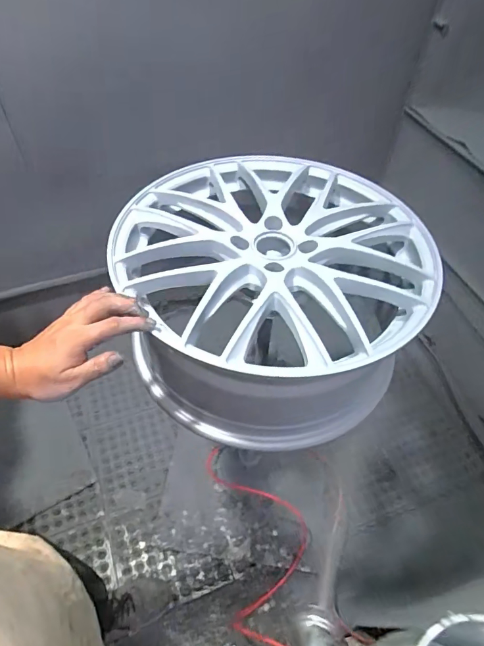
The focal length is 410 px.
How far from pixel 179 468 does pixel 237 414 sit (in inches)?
34.26

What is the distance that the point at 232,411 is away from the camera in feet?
1.852

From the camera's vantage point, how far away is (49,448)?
134.8 cm

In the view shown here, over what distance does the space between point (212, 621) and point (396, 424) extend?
854mm

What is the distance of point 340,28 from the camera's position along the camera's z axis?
135.5cm

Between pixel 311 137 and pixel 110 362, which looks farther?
pixel 311 137

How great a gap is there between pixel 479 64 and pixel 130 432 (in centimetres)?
161.7

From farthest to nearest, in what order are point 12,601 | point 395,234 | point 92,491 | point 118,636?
1. point 92,491
2. point 118,636
3. point 395,234
4. point 12,601

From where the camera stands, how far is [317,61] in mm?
1463

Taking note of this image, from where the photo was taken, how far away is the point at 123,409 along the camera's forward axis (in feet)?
4.764

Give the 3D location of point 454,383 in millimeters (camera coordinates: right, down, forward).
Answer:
(779, 220, 1495)

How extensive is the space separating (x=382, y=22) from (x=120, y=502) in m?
1.714

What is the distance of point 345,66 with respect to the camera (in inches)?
58.65

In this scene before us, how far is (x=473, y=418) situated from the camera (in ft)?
4.649

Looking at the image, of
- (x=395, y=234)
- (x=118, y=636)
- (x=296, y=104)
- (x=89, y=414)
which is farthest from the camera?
(x=296, y=104)

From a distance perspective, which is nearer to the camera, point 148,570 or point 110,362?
point 110,362

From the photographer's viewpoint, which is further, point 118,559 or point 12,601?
point 118,559

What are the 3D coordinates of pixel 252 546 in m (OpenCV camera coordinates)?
(0.030, 0.655, 1.193)

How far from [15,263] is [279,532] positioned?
117.1cm

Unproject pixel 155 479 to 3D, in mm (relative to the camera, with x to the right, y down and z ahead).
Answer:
(-279, 507, 1318)

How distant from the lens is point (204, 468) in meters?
1.325

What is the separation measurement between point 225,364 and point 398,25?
4.520 ft

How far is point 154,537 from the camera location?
1206 millimetres
